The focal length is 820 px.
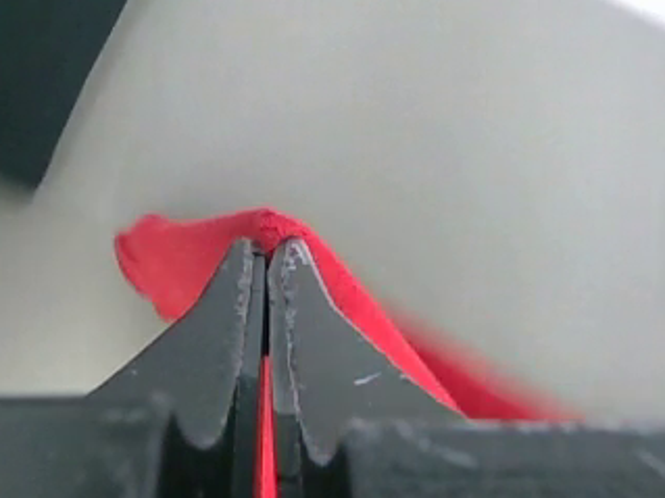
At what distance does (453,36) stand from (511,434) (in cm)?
59.8

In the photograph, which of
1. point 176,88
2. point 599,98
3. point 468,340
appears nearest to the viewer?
point 176,88

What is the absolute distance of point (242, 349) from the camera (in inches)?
3.71

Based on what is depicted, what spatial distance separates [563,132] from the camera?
642mm

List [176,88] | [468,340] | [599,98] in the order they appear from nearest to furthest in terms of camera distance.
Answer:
[176,88]
[468,340]
[599,98]

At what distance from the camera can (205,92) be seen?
1.694ft

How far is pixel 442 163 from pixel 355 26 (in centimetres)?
11.7

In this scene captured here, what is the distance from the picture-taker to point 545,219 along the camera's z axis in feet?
2.059

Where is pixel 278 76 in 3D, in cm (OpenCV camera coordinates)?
(-3.7, -11.7, 54.0)

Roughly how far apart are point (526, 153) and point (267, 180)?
21.2cm

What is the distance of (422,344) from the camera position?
575 millimetres

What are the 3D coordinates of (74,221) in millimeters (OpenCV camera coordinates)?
(-154, -16, 476)

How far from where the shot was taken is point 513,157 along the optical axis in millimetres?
619

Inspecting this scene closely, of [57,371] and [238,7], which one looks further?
[238,7]

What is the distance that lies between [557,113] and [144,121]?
1.070 ft

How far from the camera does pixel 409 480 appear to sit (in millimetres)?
34

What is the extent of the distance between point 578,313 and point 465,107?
0.579ft

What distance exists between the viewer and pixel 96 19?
44.5cm

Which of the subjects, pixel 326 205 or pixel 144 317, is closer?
pixel 144 317

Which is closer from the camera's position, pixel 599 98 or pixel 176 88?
pixel 176 88

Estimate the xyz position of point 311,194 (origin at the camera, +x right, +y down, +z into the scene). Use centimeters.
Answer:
(-1.5, -3.7, 54.5)

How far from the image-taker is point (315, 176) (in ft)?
1.795

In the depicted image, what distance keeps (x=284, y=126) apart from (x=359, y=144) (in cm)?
5.7
